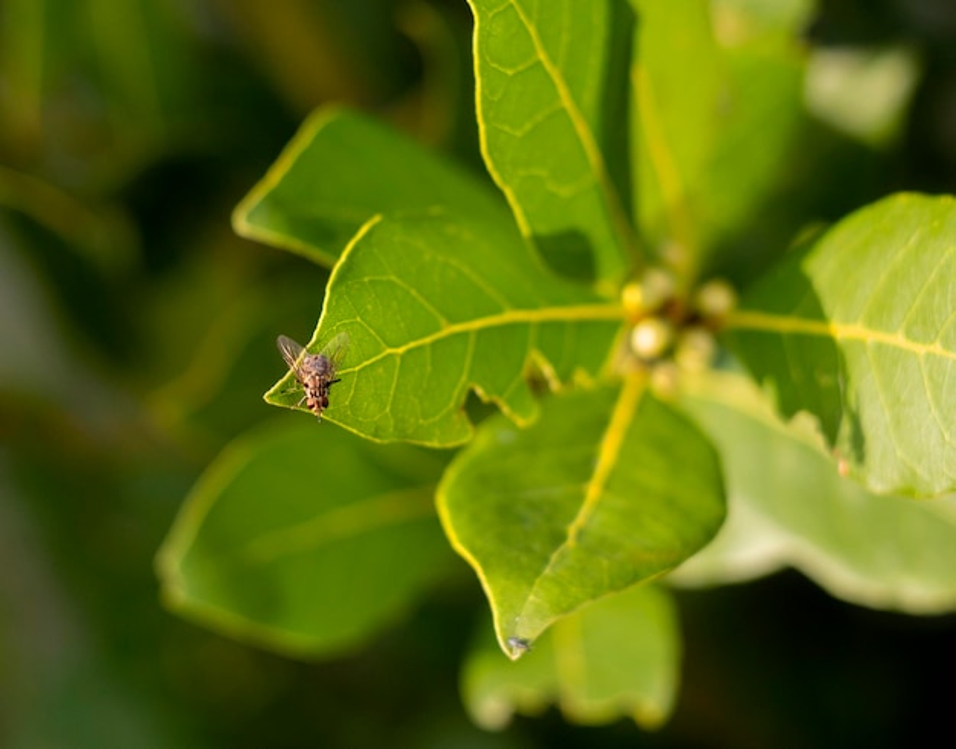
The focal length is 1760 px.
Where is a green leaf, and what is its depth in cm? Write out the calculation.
Pixel: (449, 329)
Endpoints: (266, 396), (617, 304)
Size in pixels = √((617 − 266)² + (396 − 304)²) = 363 px
True size ≈ 3.5 cm
Depth = focal length × true size / size in pixels = 1760 × 3.5 / 363 = 17.0 cm
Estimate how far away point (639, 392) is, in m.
0.20
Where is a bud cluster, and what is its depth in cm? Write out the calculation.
Pixel: (675, 321)
Endpoints: (628, 320), (723, 320)
Size in pixels = 723 − 628 = 95 px
True size ≈ 1.1 cm
Depth = focal length × true size / size in pixels = 1760 × 1.1 / 95 = 20.4 cm
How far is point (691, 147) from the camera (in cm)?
20.9
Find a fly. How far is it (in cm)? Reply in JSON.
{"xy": [315, 369], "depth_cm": 15.9}
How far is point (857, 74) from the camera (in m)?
0.22
